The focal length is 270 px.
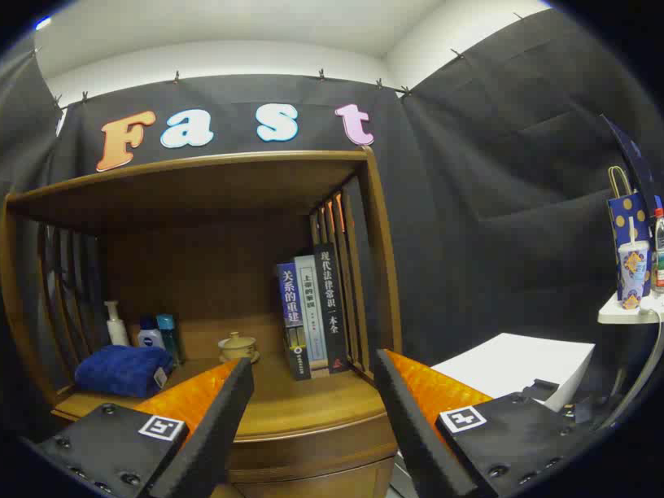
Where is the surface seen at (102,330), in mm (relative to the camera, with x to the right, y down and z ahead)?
(-543, 226, 428)

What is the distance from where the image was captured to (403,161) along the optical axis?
4.723 feet

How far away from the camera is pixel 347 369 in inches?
18.82

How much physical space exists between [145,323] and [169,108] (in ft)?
4.04

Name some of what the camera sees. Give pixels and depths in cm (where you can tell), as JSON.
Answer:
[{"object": "navy bag", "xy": [628, 216]}, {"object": "cabinet", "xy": [205, 193], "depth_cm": 40.4}, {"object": "desk", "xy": [303, 404], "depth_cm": 35.8}, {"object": "deep blue towel", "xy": [124, 372], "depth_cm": 32.9}, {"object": "cream cup", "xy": [238, 347], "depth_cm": 51.3}]

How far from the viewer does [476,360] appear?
2.134 ft

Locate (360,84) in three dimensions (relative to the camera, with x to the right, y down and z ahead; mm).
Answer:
(225, -1283, 1477)

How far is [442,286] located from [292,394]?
1186 mm

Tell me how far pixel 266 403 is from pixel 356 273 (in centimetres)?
29.7

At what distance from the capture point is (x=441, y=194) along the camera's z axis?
140.1cm

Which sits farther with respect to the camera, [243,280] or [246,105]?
[246,105]

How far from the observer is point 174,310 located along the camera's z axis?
57.6cm

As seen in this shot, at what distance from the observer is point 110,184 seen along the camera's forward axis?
266 mm

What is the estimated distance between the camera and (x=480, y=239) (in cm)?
117.4

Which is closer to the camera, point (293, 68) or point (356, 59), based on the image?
point (293, 68)

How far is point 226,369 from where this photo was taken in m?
0.13

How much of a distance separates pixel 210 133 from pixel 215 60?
840mm

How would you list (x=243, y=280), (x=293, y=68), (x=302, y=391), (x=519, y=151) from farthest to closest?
(x=293, y=68), (x=519, y=151), (x=243, y=280), (x=302, y=391)
